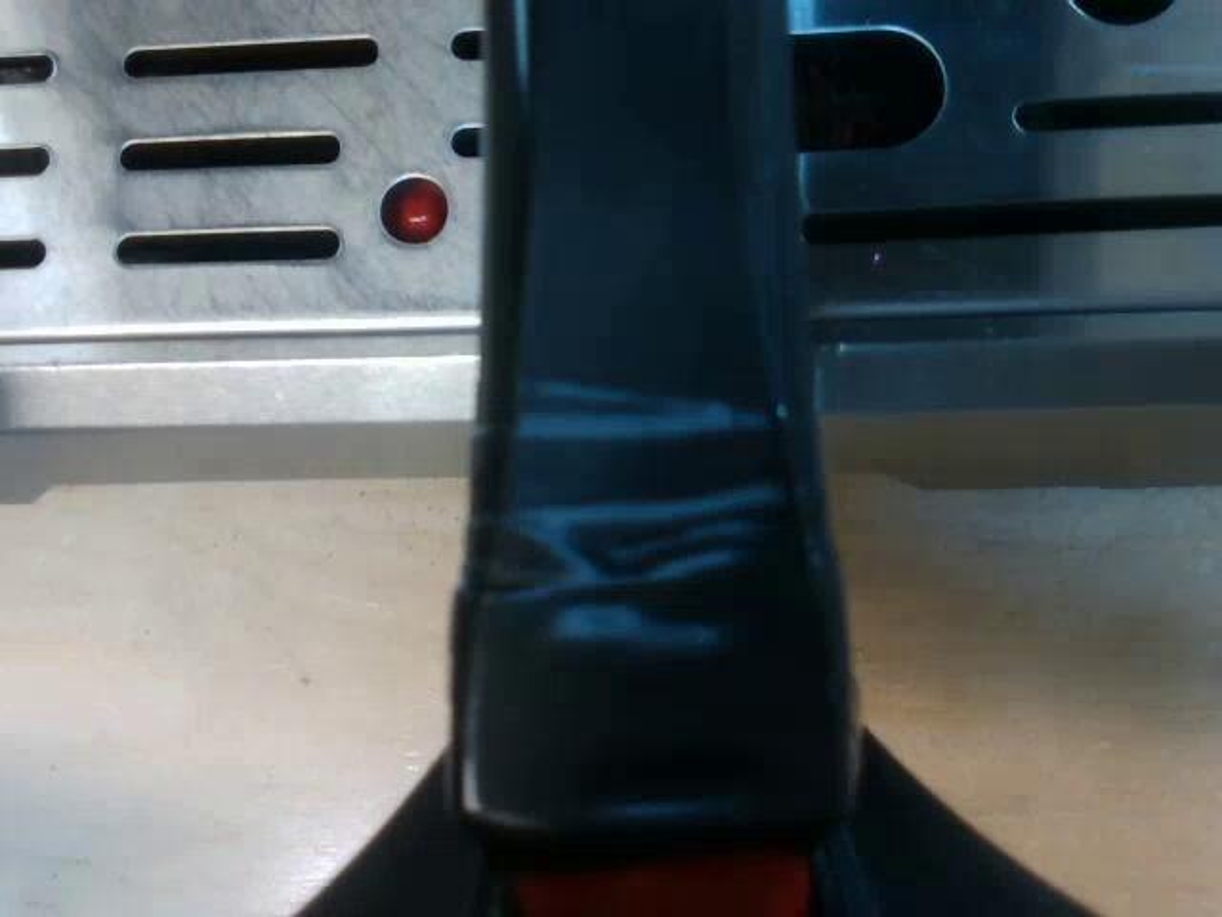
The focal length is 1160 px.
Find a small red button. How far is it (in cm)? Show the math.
Location: (413, 205)
Edges: (415, 176), (415, 243)
Apparent size = 243 - 176 = 67 px
Real size ≈ 1.1 cm
Depth = focal length · real size / apparent size = 1160 · 1.1 / 67 = 19.0 cm
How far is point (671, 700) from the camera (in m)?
0.075
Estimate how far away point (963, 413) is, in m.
0.185
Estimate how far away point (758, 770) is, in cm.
7.5
